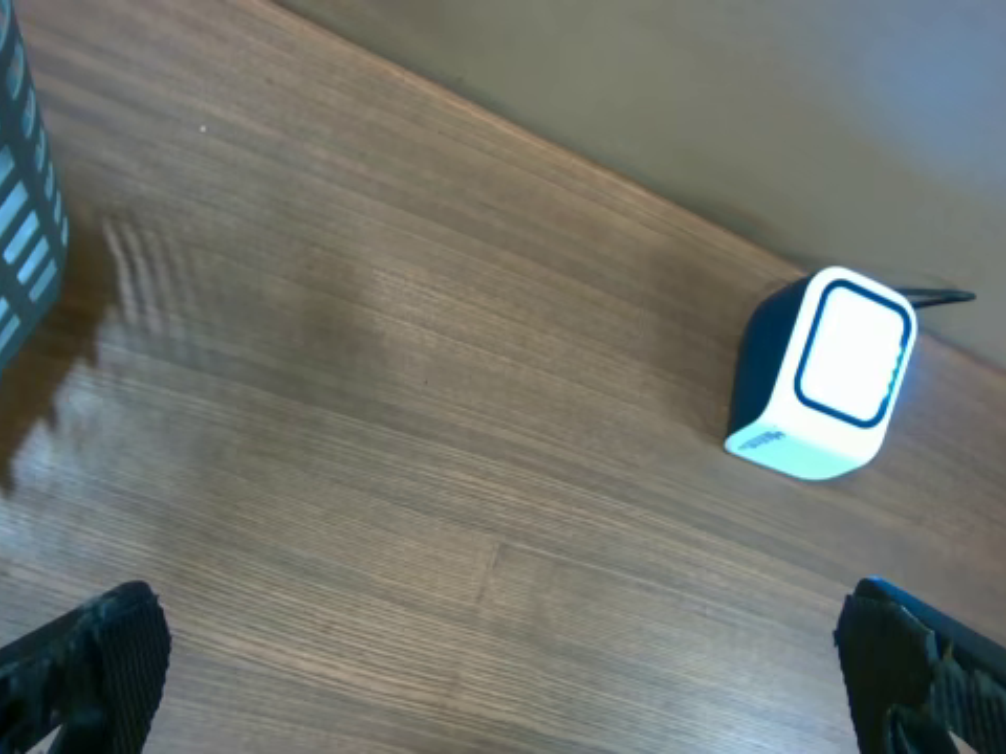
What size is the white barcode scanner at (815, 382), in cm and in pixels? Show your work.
Actual size ≈ 13.8 cm
Edge pixels: (786, 471), (852, 273)
Size in pixels = √((852 − 786)² + (471 − 273)²) = 209 px
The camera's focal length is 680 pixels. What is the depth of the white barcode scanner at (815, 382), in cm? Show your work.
Distance = focal length × actual size / size in pixels = 680 × 13.8 / 209 = 44.9 cm
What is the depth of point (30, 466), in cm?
33.7
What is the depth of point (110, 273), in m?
0.375
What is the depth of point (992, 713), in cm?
6.6
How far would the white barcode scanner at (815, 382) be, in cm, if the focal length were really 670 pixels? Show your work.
Distance = focal length × actual size / size in pixels = 670 × 13.8 / 209 = 44.2 cm
